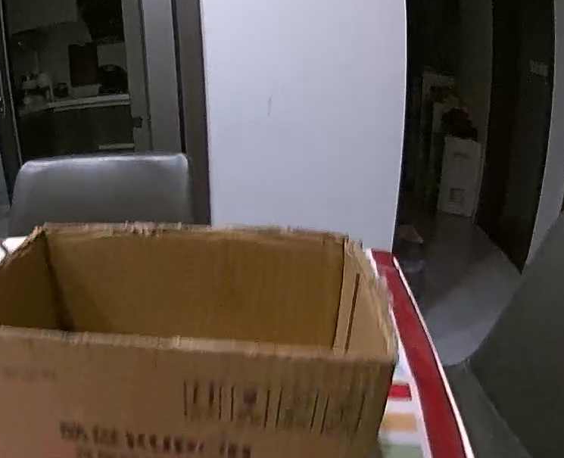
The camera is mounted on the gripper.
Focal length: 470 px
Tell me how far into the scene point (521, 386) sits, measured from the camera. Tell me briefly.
The camera is separated from point (521, 386) by 69 cm.
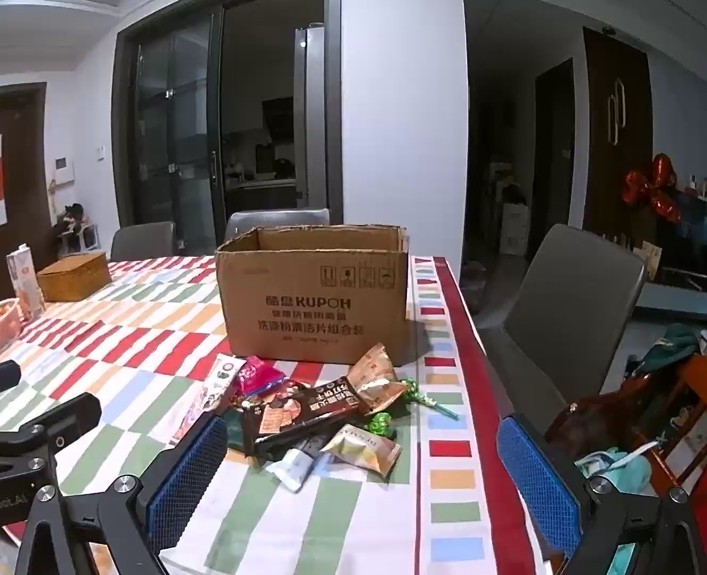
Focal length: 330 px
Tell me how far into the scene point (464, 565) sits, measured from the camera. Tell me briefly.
The camera is separated from point (464, 565) by 16 cm.
